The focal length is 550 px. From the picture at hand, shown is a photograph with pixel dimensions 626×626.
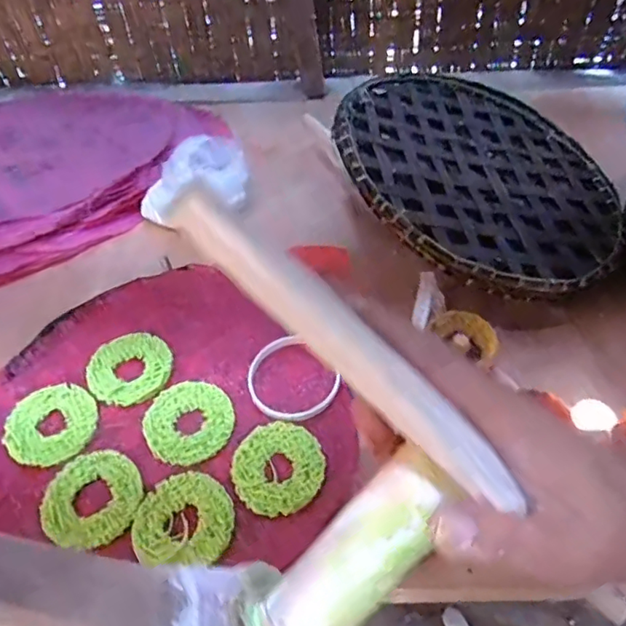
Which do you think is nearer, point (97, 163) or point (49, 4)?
point (97, 163)

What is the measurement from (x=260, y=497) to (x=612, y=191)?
0.538 meters

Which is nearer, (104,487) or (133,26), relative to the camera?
(104,487)

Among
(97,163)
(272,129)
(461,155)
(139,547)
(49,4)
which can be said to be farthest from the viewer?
(49,4)

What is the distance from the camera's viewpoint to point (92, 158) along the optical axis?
2.533 feet

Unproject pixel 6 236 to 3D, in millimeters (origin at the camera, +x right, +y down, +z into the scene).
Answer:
(-373, -93, 667)

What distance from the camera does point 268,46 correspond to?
3.333 ft

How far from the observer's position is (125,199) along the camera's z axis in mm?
700

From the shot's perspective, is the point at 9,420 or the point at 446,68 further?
the point at 446,68

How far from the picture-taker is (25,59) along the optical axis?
1.005 meters

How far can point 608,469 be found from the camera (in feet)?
0.673

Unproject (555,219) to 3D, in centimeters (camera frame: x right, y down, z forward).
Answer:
(26.4, -10.2, 59.9)

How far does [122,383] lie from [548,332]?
0.436 m

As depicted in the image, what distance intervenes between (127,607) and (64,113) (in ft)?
2.749

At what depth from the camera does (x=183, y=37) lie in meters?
0.993

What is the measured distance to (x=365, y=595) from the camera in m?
0.205

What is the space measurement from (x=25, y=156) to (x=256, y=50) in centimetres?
47.4

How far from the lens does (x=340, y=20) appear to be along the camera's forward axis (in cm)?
98.8

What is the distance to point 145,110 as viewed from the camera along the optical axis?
84.7 centimetres

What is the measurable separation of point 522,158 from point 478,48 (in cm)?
45.4

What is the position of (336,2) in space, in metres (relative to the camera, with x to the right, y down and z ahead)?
(0.042, -0.548, 0.969)

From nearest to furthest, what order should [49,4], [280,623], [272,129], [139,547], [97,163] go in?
[280,623]
[139,547]
[97,163]
[272,129]
[49,4]

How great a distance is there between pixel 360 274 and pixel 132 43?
0.696 m
